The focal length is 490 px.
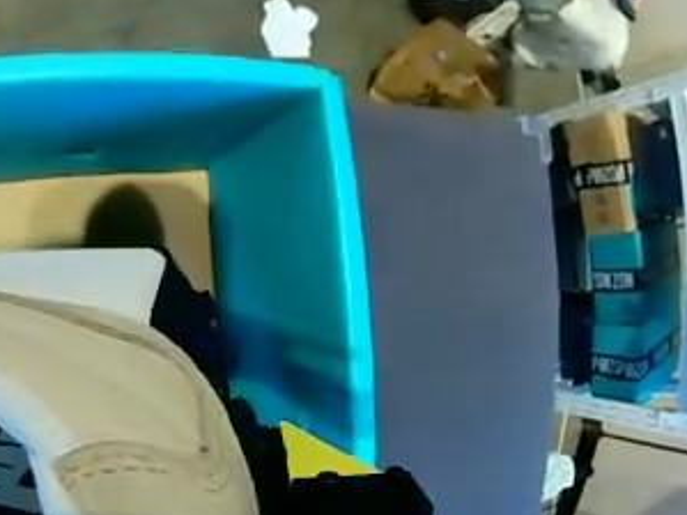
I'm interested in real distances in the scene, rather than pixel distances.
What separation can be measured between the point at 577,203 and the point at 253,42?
0.91 metres

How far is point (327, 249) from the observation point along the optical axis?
15.2 cm

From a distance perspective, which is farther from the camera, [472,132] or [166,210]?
[472,132]

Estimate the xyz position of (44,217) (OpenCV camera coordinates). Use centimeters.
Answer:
(-15.1, -2.1, 21.2)

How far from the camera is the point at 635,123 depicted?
1.07 m

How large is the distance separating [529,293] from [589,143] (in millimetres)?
870

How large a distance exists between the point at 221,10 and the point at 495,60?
77.6cm

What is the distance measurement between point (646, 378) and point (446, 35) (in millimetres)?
1012

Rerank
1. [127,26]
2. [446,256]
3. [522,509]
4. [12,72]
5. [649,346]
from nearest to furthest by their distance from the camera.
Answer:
[12,72] → [446,256] → [522,509] → [127,26] → [649,346]

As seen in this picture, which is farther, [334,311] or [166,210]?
[166,210]

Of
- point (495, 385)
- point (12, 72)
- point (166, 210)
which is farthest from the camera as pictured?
point (495, 385)

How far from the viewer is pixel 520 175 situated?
0.41 m

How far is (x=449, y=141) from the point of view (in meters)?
0.36

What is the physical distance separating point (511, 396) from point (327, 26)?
1.13m

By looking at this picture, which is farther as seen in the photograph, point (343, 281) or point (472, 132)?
point (472, 132)

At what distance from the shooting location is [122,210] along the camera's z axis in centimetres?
23.3

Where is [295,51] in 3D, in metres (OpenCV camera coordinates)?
(-0.107, -0.526, 1.159)

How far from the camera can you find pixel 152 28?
0.97 meters

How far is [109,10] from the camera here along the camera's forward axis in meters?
0.92

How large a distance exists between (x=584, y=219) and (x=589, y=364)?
382 millimetres

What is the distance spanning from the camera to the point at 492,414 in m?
0.38

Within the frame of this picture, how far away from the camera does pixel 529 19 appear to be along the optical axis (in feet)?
4.14

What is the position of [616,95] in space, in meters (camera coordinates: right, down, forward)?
(0.737, -0.404, 1.074)
